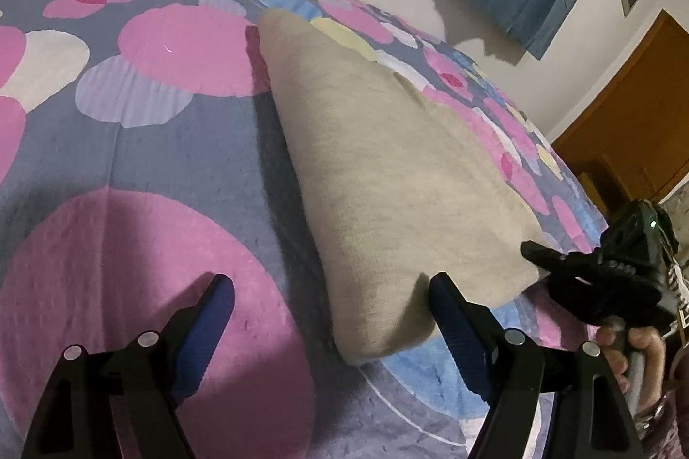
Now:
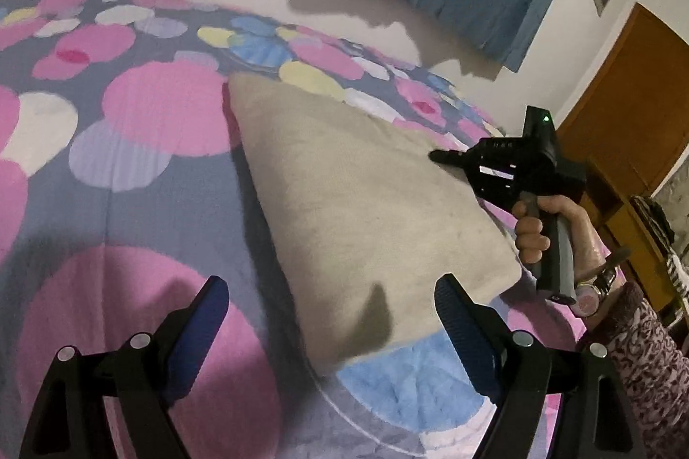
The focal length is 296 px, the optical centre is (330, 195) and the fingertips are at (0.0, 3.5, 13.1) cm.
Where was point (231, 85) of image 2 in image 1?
[260, 24]
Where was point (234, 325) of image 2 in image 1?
[259, 293]
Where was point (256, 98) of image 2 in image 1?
[285, 35]
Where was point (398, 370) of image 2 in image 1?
[440, 349]
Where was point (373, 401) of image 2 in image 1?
[415, 383]
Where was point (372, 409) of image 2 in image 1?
[414, 392]
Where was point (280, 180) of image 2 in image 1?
[310, 129]
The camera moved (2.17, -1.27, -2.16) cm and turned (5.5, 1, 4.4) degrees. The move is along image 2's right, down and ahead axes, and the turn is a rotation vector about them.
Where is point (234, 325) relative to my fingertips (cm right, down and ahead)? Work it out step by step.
Match in image 1: (259, 293)
Lens distortion: too large to triangulate
Depth by eye ≈ 13.2 cm
Right of the camera ≈ -4.8 cm
Down from the camera ≈ 6.5 cm
From the fingertips = (right, down, depth) − fingertips = (-4.8, 6.5, 13.2) − (0.0, 3.5, 13.1) = (-4.8, 3.0, 0.1) cm
Between the fingers? no
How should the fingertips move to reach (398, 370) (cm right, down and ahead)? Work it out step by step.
Match in image 1: (440, 349)
Lens distortion: too large to triangulate
Depth by eye ≈ 14.4 cm
Right of the camera ≈ 3.9 cm
Down from the camera ≈ 10.0 cm
From the fingertips = (right, down, depth) − fingertips = (3.9, 10.0, 14.4) − (0.0, 3.5, 13.1) = (3.9, 6.5, 1.3) cm
Between the fingers? no
